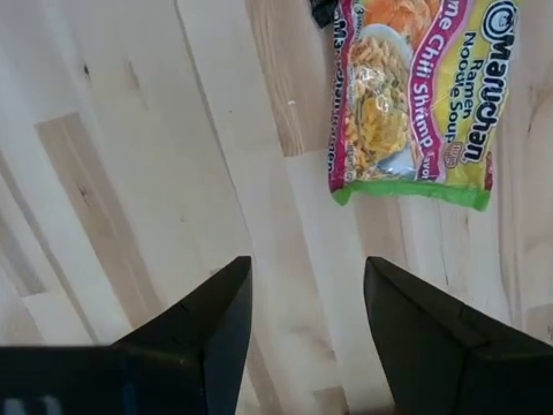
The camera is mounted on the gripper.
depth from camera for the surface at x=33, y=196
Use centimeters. approximately 29.9 centimeters
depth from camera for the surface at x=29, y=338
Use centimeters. approximately 35.5 centimeters
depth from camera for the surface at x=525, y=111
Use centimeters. approximately 26.9 centimeters
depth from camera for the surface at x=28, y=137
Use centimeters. approximately 28.1 centimeters
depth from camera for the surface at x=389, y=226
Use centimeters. approximately 30.6 centimeters
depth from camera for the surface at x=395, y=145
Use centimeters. approximately 23.9 centimeters
